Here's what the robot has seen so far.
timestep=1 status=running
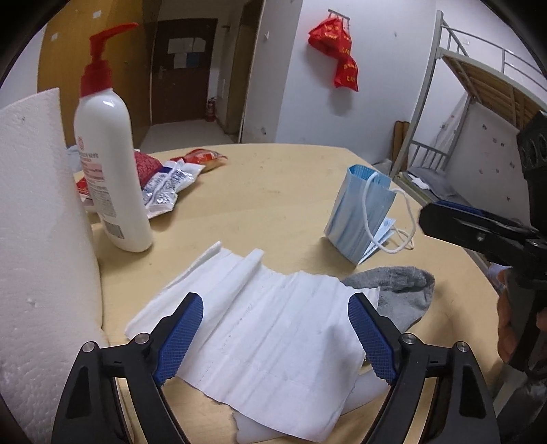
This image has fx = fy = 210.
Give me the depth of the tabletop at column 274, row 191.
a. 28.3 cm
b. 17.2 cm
a.
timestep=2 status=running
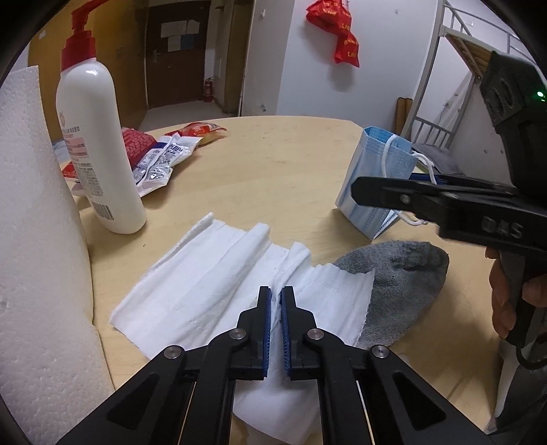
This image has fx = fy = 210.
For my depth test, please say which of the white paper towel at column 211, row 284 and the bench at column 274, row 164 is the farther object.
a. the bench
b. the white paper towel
a.
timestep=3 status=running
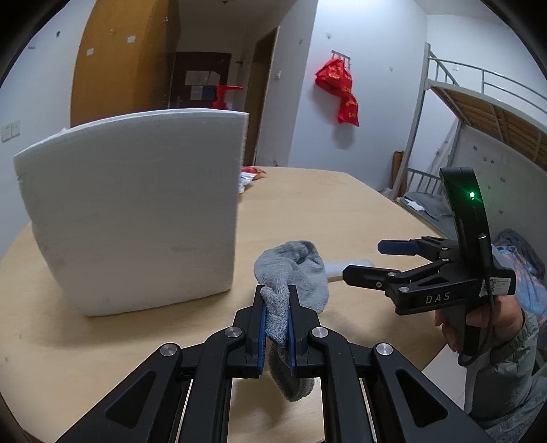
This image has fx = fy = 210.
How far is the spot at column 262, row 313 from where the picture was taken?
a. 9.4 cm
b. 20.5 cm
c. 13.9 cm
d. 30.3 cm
a.
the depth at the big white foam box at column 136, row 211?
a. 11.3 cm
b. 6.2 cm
a.
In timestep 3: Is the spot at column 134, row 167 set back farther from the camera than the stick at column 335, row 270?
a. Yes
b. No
b.
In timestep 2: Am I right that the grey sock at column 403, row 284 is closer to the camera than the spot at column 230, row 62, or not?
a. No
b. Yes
b.
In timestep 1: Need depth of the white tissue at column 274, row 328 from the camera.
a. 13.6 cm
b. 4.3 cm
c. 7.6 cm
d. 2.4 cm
a.
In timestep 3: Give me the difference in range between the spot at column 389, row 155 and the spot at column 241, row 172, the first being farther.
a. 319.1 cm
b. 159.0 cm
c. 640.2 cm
b.
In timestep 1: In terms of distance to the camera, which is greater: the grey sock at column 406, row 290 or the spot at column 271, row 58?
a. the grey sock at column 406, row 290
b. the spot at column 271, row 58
b.
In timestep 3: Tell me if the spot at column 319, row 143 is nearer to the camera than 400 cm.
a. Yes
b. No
a.
